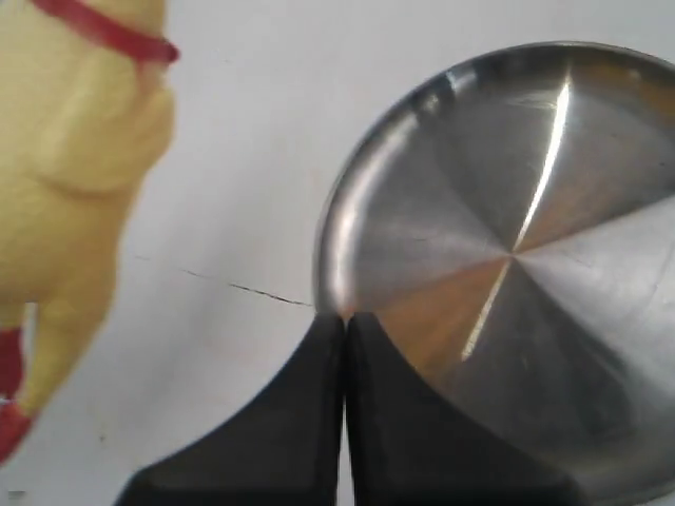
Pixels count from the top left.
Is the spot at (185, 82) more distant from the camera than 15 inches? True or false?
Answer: True.
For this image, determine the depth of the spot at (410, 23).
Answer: Around 15.8 inches.
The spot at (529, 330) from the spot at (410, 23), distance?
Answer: Around 9.7 inches.
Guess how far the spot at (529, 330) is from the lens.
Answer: Around 11.4 inches.
